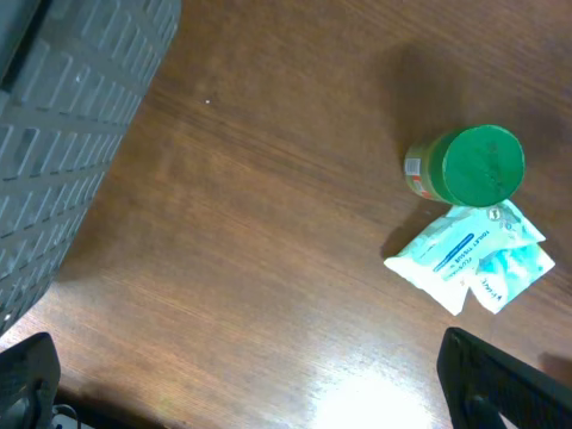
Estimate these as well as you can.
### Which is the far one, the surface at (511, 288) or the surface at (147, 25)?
Looks like the surface at (511, 288).

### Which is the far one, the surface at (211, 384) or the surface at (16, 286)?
Looks like the surface at (211, 384).

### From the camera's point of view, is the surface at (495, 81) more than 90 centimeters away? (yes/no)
no

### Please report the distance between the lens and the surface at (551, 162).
Maybe 41.1 centimeters.

